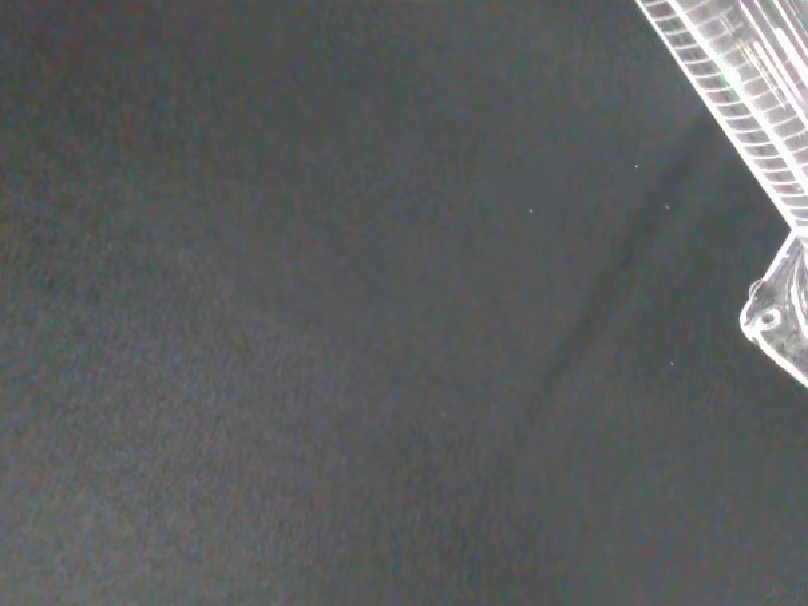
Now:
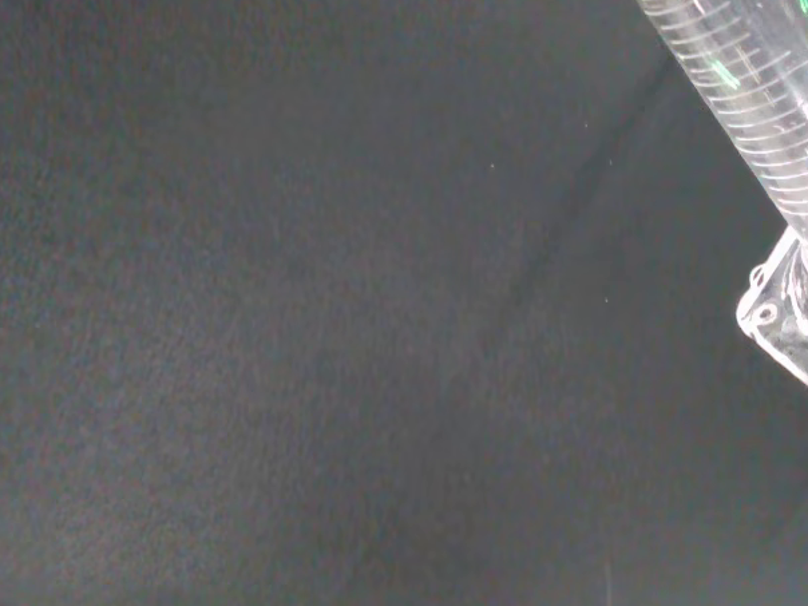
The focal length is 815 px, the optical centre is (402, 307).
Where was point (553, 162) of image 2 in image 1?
[597, 209]
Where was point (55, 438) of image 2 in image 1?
[56, 504]
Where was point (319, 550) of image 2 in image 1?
out of view
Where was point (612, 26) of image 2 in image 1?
[655, 63]
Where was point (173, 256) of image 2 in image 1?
[182, 309]
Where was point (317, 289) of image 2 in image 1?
[338, 346]
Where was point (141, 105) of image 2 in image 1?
[148, 151]
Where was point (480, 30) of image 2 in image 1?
[509, 70]
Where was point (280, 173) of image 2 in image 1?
[295, 221]
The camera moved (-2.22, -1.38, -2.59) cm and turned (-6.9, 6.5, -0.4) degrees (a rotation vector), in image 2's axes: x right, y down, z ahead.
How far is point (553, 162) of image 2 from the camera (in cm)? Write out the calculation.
In image 1: (597, 209)
Lens distortion: small
Without the rotation = (597, 209) rotated by (6.9, -6.5, 0.4) degrees = (505, 112)
Disparity in y = 112 - 162 = -50 px
Pixels from centre = 112 - 307 = -195 px
Depth = (focal length × move down - pixels from centre × move ahead) / disparity = (815 × (-1.38) - (-195) × (-2.59)) / (-50) = (-1124.7 - 505.05) / (-50) = -1629.75 / (-50) = 32.6 cm
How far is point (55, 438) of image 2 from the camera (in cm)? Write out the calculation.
In image 1: (56, 504)
Lens distortion: small
Without the rotation = (56, 504) rotated by (6.9, -6.5, 0.4) degrees = (-51, 408)
Disparity in x = -51 - 55 = -106 px
Pixels from centre = -51 - 402 = -453 px
Depth = (focal length × move right - pixels from centre × move ahead) / disparity = (815 × (-2.22) - (-453) × (-2.59)) / (-106) = (-1809.3 - 1173.27) / (-106) = -2982.57 / (-106) = 28.1 cm
